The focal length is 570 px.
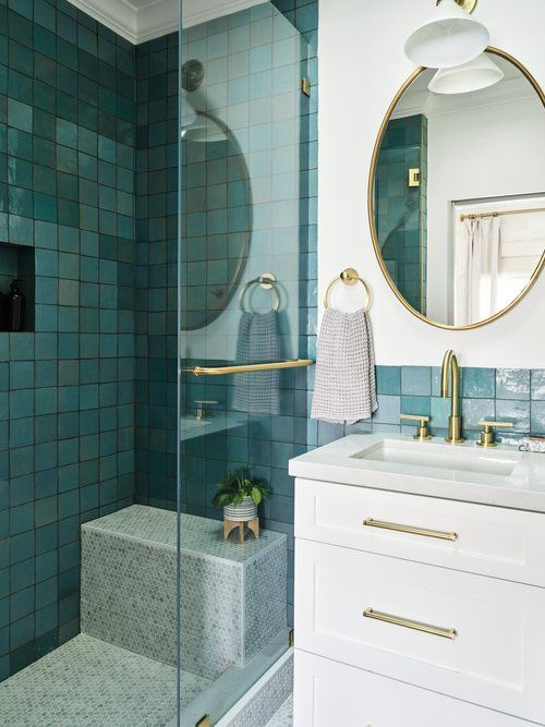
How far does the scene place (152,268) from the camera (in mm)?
2293

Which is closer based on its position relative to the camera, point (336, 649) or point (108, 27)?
point (336, 649)

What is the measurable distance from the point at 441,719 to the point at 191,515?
0.72 m

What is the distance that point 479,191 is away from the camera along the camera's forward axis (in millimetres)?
1616

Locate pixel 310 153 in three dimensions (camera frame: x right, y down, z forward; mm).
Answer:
(126, -702, 1903)

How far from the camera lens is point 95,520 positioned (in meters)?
2.18

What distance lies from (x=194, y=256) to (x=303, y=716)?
118cm

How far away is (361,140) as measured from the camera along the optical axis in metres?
1.82

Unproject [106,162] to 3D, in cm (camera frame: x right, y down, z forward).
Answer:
(-65, -78, 222)

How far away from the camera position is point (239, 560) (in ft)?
5.16

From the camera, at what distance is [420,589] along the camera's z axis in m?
1.27

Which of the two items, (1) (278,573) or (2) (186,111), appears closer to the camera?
(2) (186,111)

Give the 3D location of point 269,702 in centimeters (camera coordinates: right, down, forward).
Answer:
(-1, 101, 170)

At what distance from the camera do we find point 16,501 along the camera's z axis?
1908 millimetres

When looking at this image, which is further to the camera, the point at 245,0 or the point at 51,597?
the point at 51,597

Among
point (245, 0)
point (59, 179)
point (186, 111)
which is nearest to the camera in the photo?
point (186, 111)

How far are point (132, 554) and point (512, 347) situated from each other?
1433mm

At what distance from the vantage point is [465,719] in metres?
1.23

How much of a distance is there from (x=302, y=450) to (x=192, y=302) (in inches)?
29.8

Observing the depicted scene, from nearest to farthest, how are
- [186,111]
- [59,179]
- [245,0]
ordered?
[186,111]
[245,0]
[59,179]

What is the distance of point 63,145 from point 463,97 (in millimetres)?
1365

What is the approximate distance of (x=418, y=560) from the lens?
127 centimetres

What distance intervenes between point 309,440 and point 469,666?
856 mm
